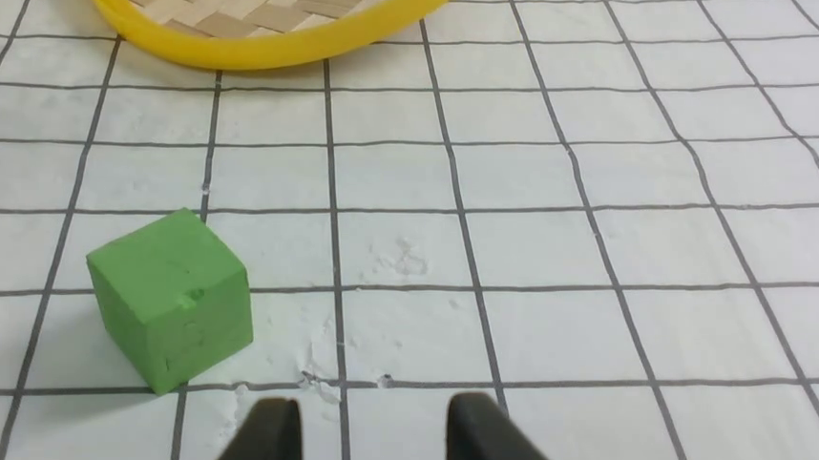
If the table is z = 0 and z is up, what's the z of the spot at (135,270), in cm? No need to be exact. 4 cm
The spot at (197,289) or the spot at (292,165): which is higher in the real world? The spot at (197,289)
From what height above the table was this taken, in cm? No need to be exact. 21 cm
